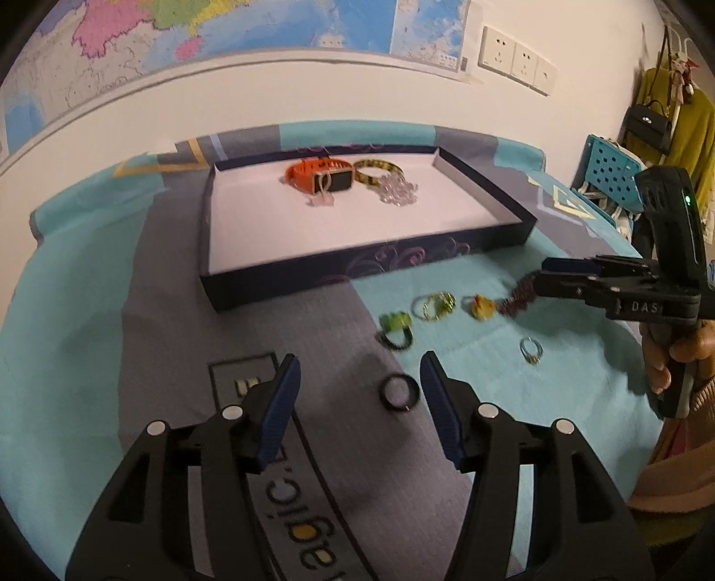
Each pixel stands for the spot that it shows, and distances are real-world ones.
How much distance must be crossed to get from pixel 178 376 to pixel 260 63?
0.361 m

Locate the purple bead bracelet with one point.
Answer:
(521, 297)

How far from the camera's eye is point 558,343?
0.168 metres

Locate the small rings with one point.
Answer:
(436, 306)

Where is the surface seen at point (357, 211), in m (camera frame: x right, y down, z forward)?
(-0.002, -0.072, 0.250)

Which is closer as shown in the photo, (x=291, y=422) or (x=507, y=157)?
(x=291, y=422)

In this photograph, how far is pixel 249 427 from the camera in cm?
6.9

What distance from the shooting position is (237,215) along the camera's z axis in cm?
22.7

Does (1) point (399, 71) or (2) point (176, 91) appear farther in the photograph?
(1) point (399, 71)

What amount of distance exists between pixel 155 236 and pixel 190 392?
0.163 metres

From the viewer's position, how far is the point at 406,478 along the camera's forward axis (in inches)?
4.18

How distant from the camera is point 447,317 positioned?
0.177 metres

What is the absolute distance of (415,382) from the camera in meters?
0.143

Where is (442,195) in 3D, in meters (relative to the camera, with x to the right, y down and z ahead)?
(0.096, -0.108, 0.296)

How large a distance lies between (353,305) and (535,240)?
0.232 meters

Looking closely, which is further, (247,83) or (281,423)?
(247,83)

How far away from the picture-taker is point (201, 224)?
16.8cm

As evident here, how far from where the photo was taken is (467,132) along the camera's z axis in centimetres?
42.9

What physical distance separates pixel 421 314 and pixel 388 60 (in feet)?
1.230
